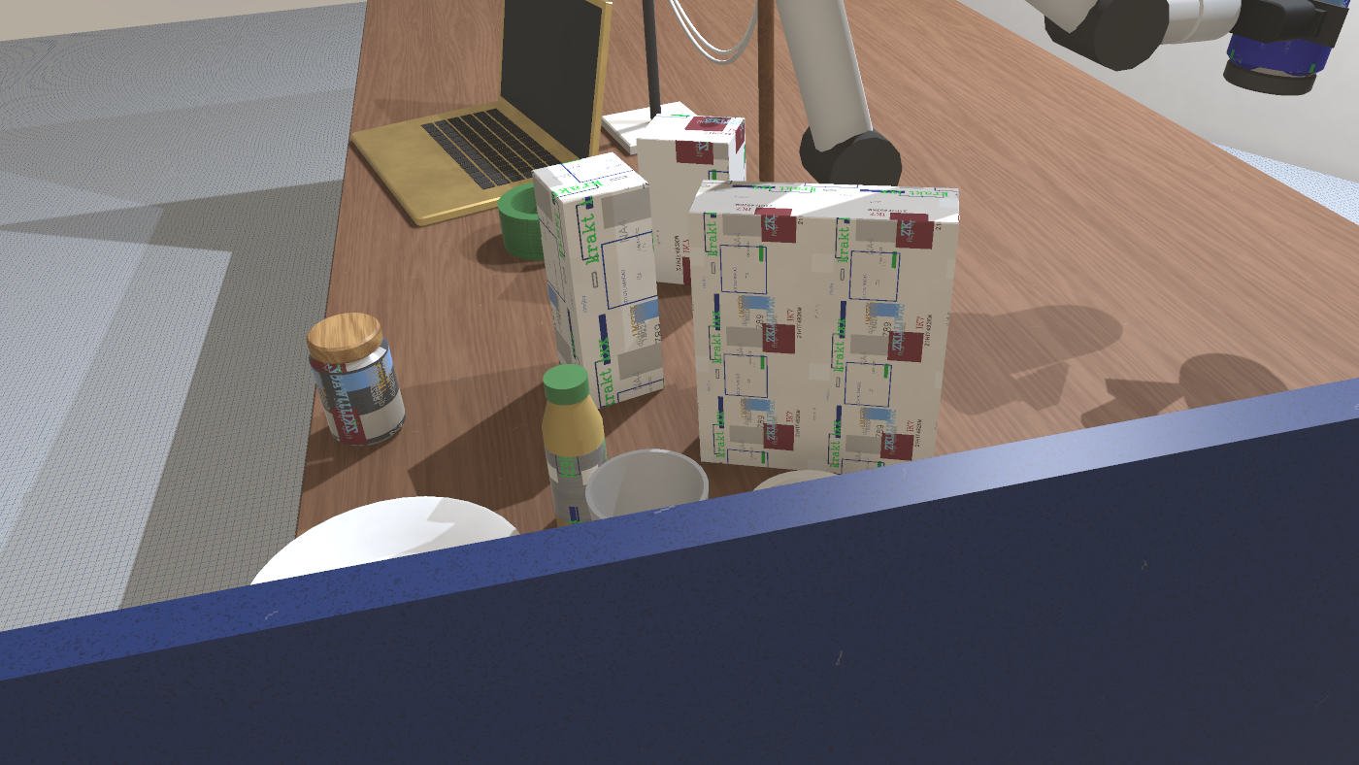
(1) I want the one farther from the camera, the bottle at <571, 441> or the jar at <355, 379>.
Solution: jar
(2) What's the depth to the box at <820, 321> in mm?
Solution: 711
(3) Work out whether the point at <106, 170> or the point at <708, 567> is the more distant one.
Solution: point at <106, 170>
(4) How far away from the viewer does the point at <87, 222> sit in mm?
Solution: 2925
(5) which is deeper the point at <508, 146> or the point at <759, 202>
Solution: point at <508, 146>
